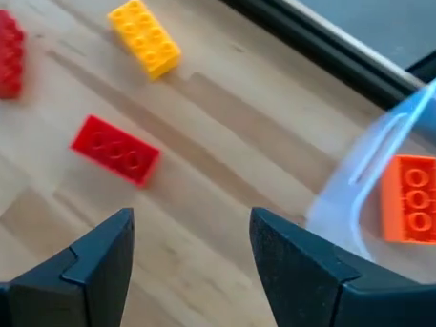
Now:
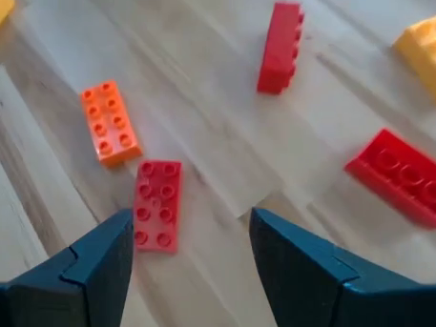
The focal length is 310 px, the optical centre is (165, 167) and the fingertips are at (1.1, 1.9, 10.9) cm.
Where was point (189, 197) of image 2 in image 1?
out of view
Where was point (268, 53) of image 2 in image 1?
out of view
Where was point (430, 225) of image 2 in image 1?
[138, 188]
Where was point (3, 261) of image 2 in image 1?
out of view
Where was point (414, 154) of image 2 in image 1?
[116, 133]
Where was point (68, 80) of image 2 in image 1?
out of view
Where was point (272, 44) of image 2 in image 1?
out of view
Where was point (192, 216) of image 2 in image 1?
out of view
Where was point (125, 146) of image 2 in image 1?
out of view
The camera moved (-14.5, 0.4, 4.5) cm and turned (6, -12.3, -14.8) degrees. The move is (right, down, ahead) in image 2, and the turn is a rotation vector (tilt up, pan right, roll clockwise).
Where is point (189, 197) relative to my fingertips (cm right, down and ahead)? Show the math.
Match in image 1: out of view, so can't triangulate
Estimated depth ~ 23.4 cm
Right of the camera = (x - centre x) * depth / focal length = (189 - 165) * 23.4 / 310 = 1.8 cm
Down from the camera = (y - centre y) * depth / focal length = (197 - 167) * 23.4 / 310 = 2.3 cm
Offset = (right, down, depth) - fingertips = (1.8, 2.3, 23.4) - (1.1, 1.9, 10.9) = (0.7, 0.4, 12.5) cm
Between the fingers? no
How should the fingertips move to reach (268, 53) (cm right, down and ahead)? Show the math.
Match in image 1: out of view, so can't triangulate
Estimated depth ~ 22.6 cm
Right of the camera = (x - centre x) * depth / focal length = (268 - 165) * 22.6 / 310 = 7.5 cm
Down from the camera = (y - centre y) * depth / focal length = (53 - 167) * 22.6 / 310 = -8.3 cm
Offset = (right, down, depth) - fingertips = (7.5, -8.3, 22.6) - (1.1, 1.9, 10.9) = (6.4, -10.2, 11.7) cm
Between the fingers? no
